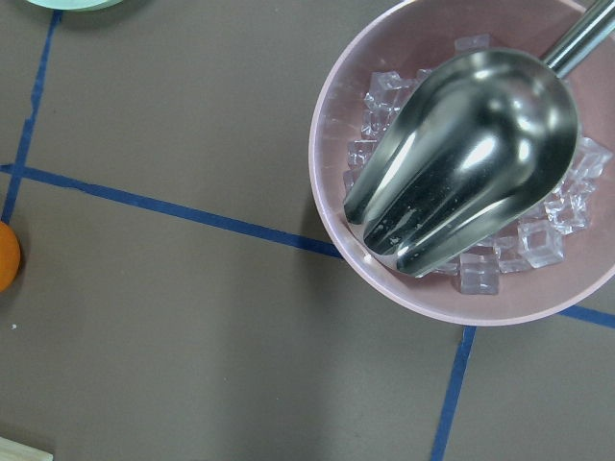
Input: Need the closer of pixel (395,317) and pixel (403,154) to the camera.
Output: Pixel (403,154)
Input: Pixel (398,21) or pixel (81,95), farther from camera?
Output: Pixel (81,95)
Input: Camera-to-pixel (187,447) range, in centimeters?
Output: 36.9cm
